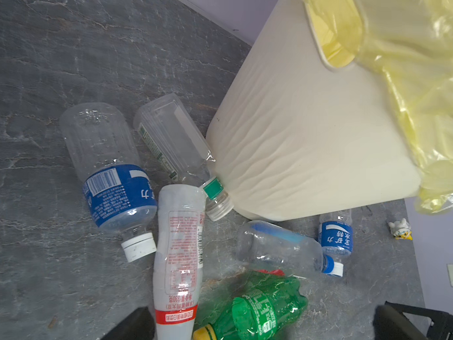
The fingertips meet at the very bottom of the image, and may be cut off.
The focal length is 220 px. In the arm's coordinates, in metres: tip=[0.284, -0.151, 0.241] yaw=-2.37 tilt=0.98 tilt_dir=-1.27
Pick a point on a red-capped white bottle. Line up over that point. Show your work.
Red-capped white bottle: at (181, 199)
Spot straight below the gripper: (158, 301)
Error right in the image ~ 0.005 m
Error up in the image ~ 0.101 m
Image right, in the arm's axes = (cos(yaw), sin(yaw)) = (cos(-2.37), sin(-2.37)) = (-0.717, -0.697)
Image up, in the arm's axes = (-sin(yaw), cos(yaw)) = (0.697, -0.717)
Move = error right * image right + error up * image up = 0.005 * (-0.717, -0.697) + 0.101 * (0.697, -0.717) = (0.067, -0.076) m
Goal = tip + move = (0.284, -0.151) + (0.067, -0.076) = (0.351, -0.227) m
Distance to move = sqrt(0.067**2 + (-0.076)**2) = 0.101 m
Already lined up (within 0.02 m)? 0.101 >= 0.02, so no
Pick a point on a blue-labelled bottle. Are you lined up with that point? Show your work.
Blue-labelled bottle: at (95, 129)
Spot straight below the gripper: (158, 301)
Error right in the image ~ -0.088 m
Error up in the image ~ 0.154 m
Image right, in the arm's axes = (cos(yaw), sin(yaw)) = (cos(-2.37), sin(-2.37)) = (-0.717, -0.697)
Image up, in the arm's axes = (-sin(yaw), cos(yaw)) = (0.697, -0.717)
Move = error right * image right + error up * image up = -0.088 * (-0.717, -0.697) + 0.154 * (0.697, -0.717) = (0.170, -0.049) m
Goal = tip + move = (0.284, -0.151) + (0.170, -0.049) = (0.454, -0.200) m
Distance to move = sqrt(0.170**2 + (-0.049)**2) = 0.177 m
Lined up (within 0.02 m)? 0.177 >= 0.02, so no
